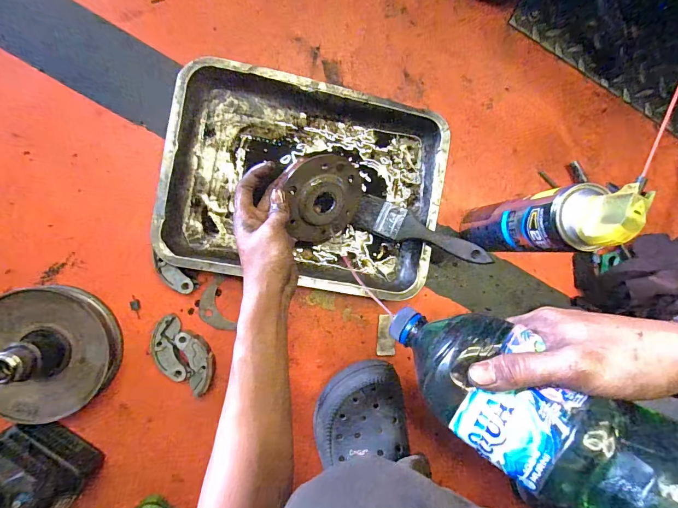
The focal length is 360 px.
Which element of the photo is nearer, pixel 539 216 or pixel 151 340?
pixel 539 216

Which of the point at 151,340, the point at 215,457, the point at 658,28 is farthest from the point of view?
the point at 658,28

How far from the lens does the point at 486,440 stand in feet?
0.80

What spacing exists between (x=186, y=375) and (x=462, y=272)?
40.6 cm

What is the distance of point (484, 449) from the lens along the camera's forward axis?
0.25m

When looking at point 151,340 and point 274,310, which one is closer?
point 274,310

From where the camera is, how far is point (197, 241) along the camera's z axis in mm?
475

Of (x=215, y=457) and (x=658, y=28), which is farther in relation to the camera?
(x=658, y=28)

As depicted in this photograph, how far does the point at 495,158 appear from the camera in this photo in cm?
51.8

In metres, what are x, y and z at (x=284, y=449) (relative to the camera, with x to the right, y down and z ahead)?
(-0.053, 0.189, 0.345)

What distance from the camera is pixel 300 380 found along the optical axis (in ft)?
1.65

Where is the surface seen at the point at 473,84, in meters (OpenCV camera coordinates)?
(0.193, -0.243, 0.511)

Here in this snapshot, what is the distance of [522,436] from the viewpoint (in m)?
0.23

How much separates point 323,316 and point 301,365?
0.08 metres

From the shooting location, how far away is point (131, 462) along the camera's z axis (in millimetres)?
484

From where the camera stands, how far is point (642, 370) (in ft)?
0.69

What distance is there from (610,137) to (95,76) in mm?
725

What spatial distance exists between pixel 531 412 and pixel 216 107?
0.47 meters

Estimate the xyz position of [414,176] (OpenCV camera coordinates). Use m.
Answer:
(0.104, -0.107, 0.493)

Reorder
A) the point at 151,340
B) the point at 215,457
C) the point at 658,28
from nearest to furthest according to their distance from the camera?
the point at 215,457 → the point at 151,340 → the point at 658,28

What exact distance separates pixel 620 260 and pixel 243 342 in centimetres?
53.6

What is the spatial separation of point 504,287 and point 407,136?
0.26m

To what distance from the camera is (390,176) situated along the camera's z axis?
19.45 inches
